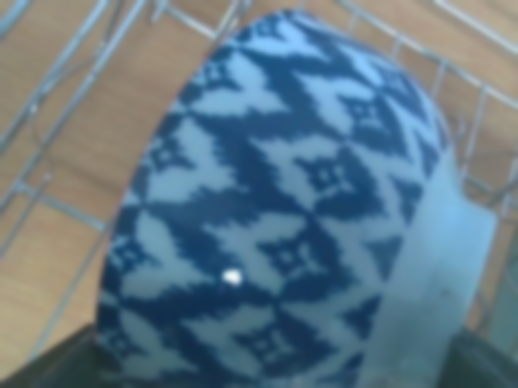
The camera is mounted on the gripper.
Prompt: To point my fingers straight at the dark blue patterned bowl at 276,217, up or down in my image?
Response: Up

